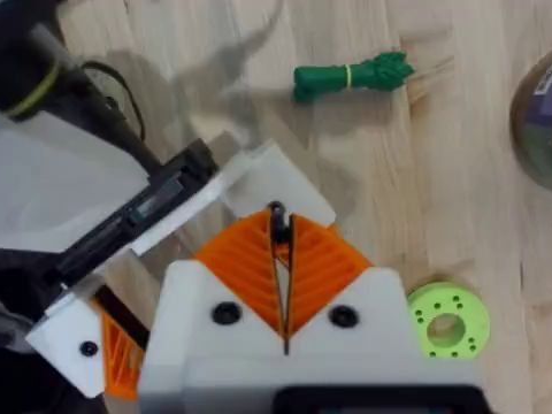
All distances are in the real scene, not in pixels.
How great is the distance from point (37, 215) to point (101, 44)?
252mm

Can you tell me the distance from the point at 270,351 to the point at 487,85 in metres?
0.355

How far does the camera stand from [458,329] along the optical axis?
42.2cm

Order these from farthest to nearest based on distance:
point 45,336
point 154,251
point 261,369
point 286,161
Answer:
1. point 154,251
2. point 45,336
3. point 286,161
4. point 261,369

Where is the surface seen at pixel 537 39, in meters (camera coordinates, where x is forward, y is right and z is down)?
(0.367, 0.230, -0.148)

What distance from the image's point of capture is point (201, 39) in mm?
364

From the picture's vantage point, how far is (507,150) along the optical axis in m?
0.391

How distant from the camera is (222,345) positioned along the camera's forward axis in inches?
4.83

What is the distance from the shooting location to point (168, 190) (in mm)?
201

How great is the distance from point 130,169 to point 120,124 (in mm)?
41

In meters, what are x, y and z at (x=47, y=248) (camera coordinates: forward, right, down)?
(0.189, -0.103, 0.019)

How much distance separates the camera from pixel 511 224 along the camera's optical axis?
0.408m

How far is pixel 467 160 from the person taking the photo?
1.288ft

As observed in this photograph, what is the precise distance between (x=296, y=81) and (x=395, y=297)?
0.855ft

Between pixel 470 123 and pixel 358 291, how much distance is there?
30.6cm

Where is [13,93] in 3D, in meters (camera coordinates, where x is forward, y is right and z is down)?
(0.094, -0.059, -0.026)

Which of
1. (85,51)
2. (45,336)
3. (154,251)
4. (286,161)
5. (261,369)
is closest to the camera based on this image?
(261,369)

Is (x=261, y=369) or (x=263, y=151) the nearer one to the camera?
(x=261, y=369)

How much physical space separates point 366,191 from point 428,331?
16.2cm

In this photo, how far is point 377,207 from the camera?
403mm

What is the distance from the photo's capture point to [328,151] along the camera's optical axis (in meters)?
0.389

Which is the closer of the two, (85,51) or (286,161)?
(286,161)

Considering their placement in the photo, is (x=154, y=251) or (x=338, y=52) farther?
(x=154, y=251)
